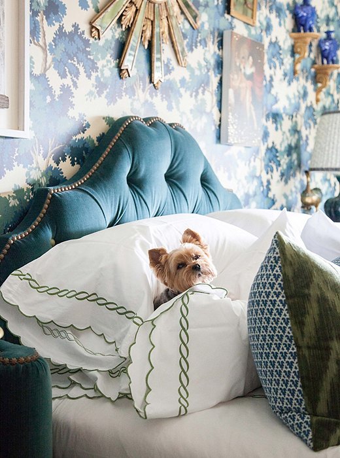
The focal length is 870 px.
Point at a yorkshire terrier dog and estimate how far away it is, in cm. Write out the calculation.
Location: (182, 266)
Opposite edges: (153, 300), (206, 244)
Size in the image = √((206 − 153)² + (300 − 244)²) = 77 px
Physical size ≈ 24.3 cm
Distance = focal length × physical size / size in the image = 870 × 24.3 / 77 = 274.6 cm
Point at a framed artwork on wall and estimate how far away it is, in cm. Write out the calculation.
Location: (241, 90)
Opposite edges: (241, 35), (242, 145)
Size in the image = √((242 − 241)² + (145 − 35)²) = 110 px
Physical size ≈ 56.8 cm
Distance = focal length × physical size / size in the image = 870 × 56.8 / 110 = 449.2 cm
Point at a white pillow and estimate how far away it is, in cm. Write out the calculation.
Location: (191, 354)
Opposite edges: (137, 411), (243, 302)
Size in the image = √((243 − 137)² + (411 − 302)²) = 152 px
Physical size ≈ 42.6 cm
Distance = focal length × physical size / size in the image = 870 × 42.6 / 152 = 243.8 cm
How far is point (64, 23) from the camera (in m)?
3.23
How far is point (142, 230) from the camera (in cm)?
288.8
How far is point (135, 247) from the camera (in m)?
2.79
